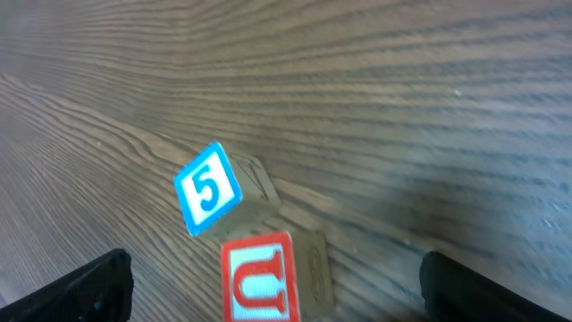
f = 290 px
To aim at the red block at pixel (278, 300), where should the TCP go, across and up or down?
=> 0.1 centimetres to the left; 0.7 centimetres down
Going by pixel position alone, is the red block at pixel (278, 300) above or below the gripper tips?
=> below
